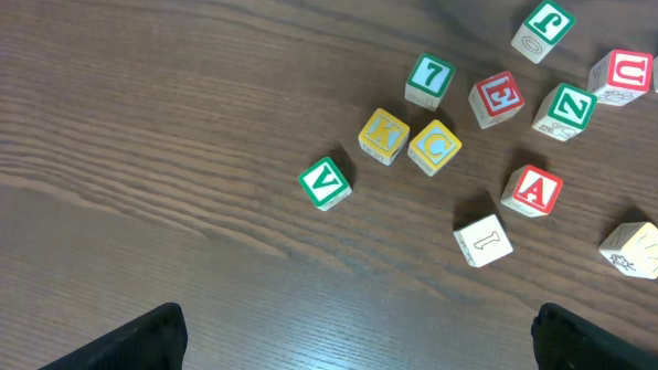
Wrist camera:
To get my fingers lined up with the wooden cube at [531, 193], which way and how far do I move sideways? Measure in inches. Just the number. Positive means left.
-5.1

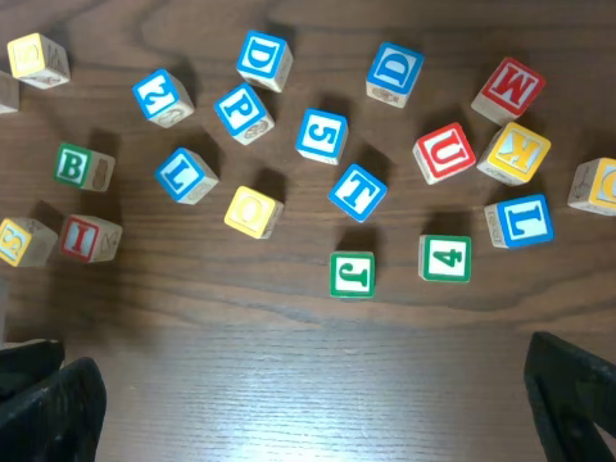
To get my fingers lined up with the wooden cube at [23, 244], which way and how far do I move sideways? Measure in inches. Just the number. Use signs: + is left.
8.7

